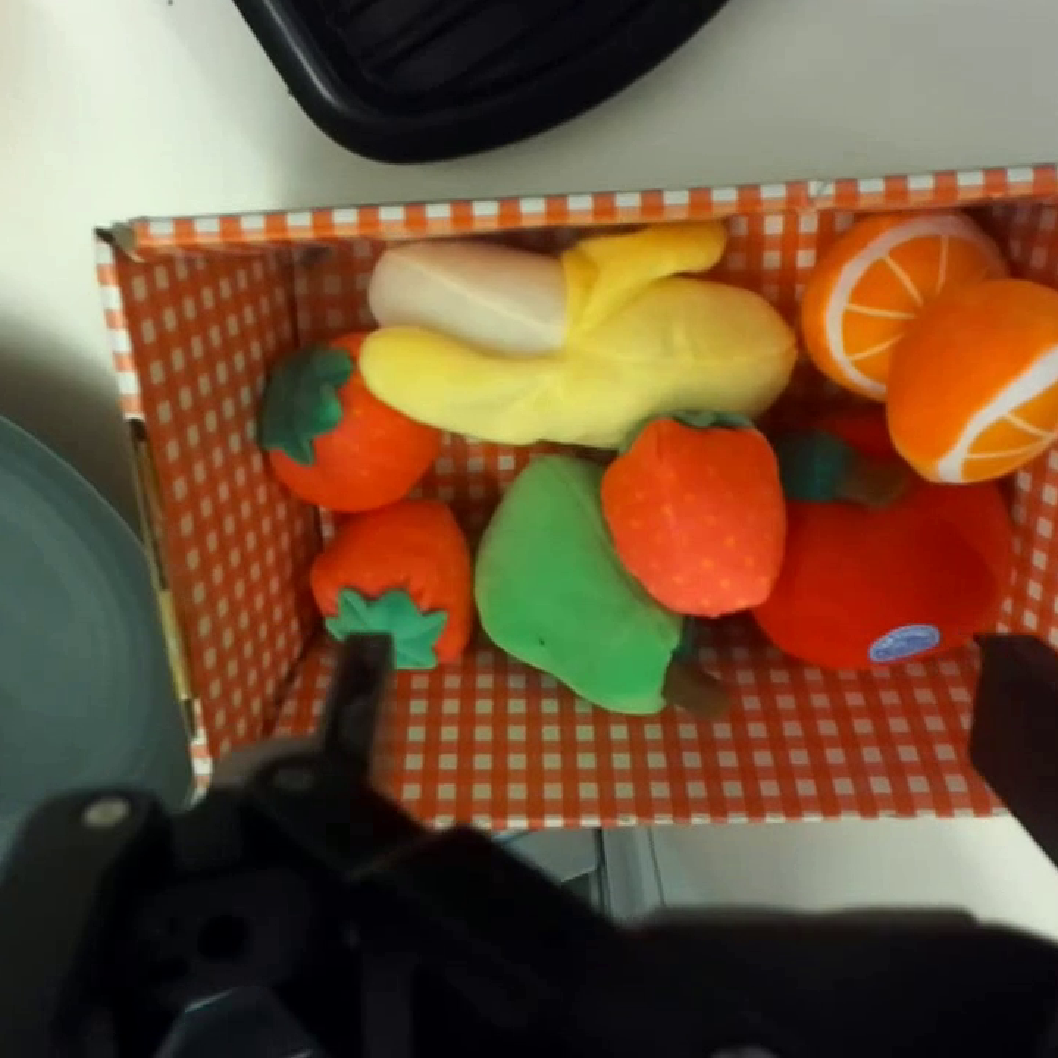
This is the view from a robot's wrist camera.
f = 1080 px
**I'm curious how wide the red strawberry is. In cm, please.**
about 5.0 centimeters

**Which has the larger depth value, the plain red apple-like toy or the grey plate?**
the grey plate

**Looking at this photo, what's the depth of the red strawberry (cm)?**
about 28.4 centimeters

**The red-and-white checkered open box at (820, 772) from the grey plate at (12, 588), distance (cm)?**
about 28.8 centimeters

